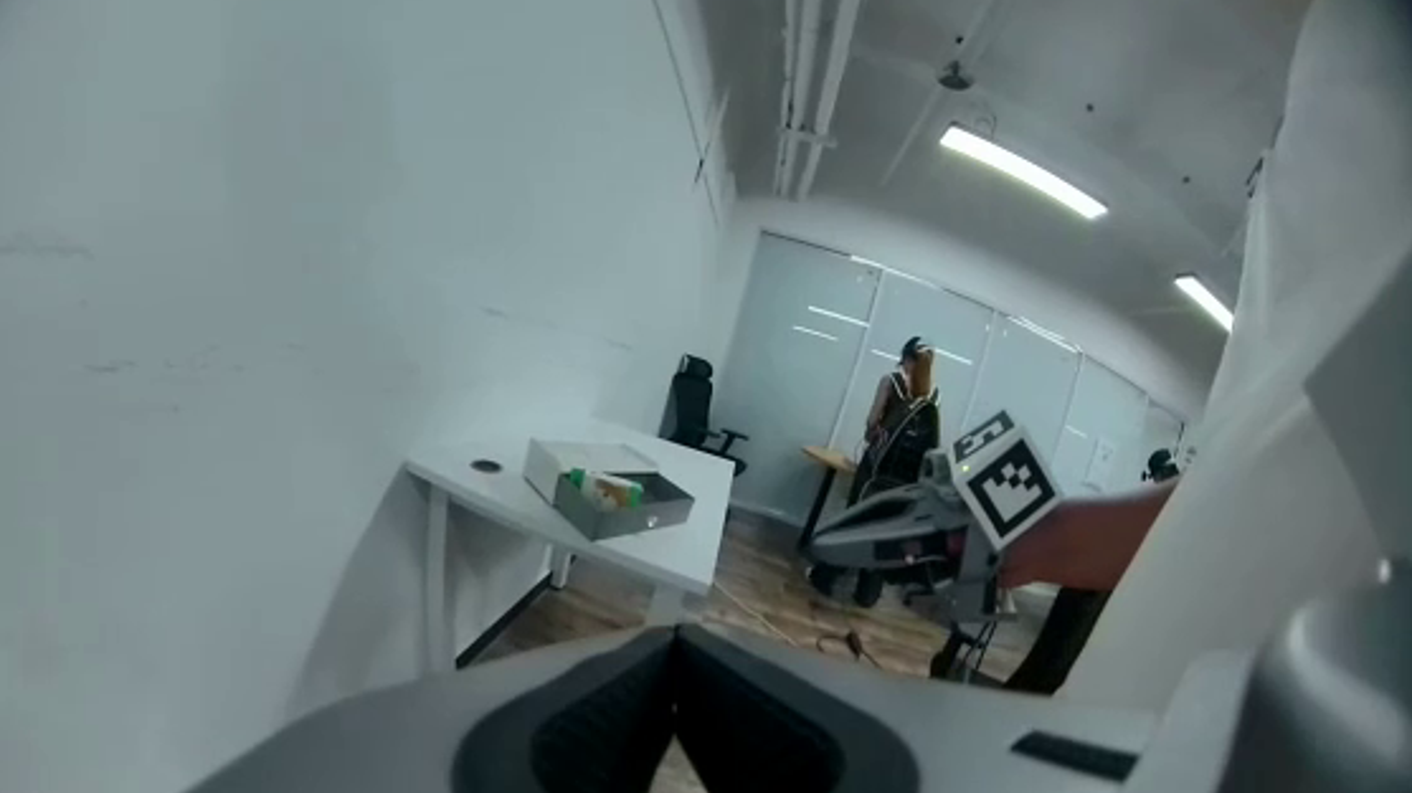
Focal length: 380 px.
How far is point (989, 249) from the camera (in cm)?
236.8
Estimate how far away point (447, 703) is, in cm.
6.3
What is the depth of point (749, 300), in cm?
293.0
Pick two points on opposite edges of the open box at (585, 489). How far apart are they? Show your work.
Actual size: about 29.8 cm
Edge pixels: (529, 485), (691, 497)
Size in the image = sqrt((691 - 529)^2 + (497 - 485)^2) = 162 px
